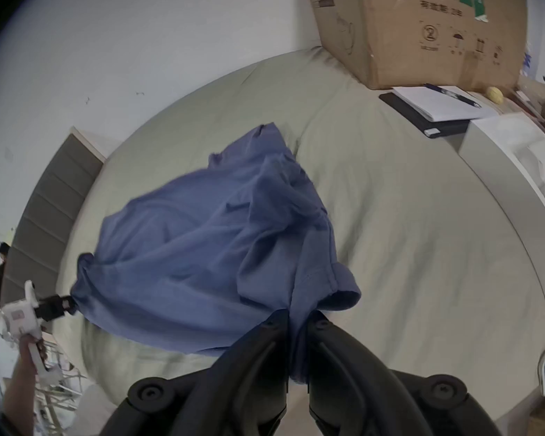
Which one's further back, the point at column 441, row 190 or the point at column 382, row 110?
a) the point at column 382, row 110 b) the point at column 441, row 190
a

Distance, the point at column 382, row 110 to the point at column 445, row 274?
a) 51.2 centimeters b) 31.1 centimeters c) 18.8 centimeters
b

Give me the range from the camera to the point at column 391, row 244.
a) 6.1 centimeters b) 10.6 centimeters c) 18.5 centimeters
c

How far is the point at column 157, row 127 from me, looking through this camera?
a) 75.0 centimeters b) 128.1 centimeters
a

Find the distance between the point at column 383, row 325 and the camera.
a) 14.8 centimeters b) 7.9 centimeters
a

Which is closer: the point at column 445, row 274, the point at column 213, row 128?
a) the point at column 213, row 128 b) the point at column 445, row 274
b

I need the actual distance from the point at column 391, row 244 to the point at column 213, row 128, not the on-screen one.
a) 47.6 centimeters b) 27.1 centimeters c) 8.8 centimeters d) 15.4 centimeters
a

Next, the distance between the point at column 157, row 127 and the point at column 383, row 325.
a) 47.6 centimeters b) 101.1 centimeters
b

